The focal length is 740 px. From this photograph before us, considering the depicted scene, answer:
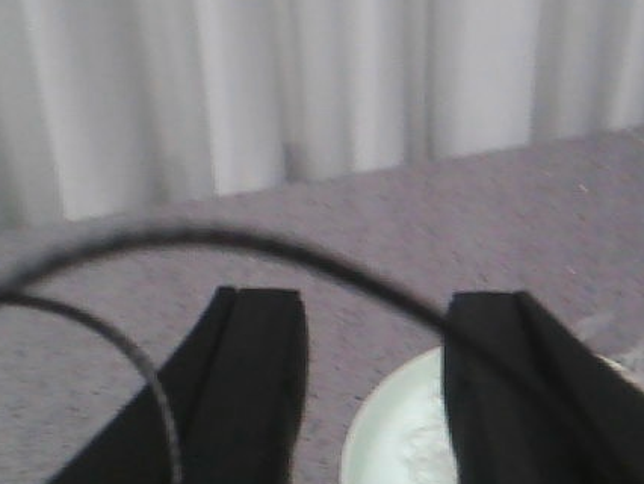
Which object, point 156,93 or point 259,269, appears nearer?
point 259,269

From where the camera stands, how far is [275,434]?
0.270ft

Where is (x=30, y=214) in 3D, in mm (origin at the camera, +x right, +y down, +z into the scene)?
(-257, -26, 686)

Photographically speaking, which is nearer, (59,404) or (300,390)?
(300,390)

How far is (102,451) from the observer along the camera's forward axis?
0.253 ft

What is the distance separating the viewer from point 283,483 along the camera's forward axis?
0.08 m

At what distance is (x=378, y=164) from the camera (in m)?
0.70

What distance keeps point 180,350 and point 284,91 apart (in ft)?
1.98

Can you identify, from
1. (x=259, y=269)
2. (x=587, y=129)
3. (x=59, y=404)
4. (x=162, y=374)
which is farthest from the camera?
(x=587, y=129)

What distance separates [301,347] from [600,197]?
571mm

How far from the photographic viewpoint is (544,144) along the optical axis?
710mm

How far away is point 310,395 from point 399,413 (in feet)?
0.19

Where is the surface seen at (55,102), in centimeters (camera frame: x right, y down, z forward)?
(-21.4, -11.3, 61.0)

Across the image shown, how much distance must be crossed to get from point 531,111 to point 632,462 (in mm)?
665

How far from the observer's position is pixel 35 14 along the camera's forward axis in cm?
56.8

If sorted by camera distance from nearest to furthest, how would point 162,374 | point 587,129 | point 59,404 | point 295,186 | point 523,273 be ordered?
point 162,374 → point 59,404 → point 523,273 → point 295,186 → point 587,129

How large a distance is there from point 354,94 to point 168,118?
0.557ft

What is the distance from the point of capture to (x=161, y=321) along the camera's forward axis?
1.783 feet

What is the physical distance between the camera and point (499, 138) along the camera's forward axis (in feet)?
2.32

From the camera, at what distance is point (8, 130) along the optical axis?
2.118 ft

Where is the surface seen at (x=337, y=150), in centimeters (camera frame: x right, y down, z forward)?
(1.5, -8.8, 70.9)

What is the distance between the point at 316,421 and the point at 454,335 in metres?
0.36

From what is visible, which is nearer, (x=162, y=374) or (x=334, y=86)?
(x=162, y=374)
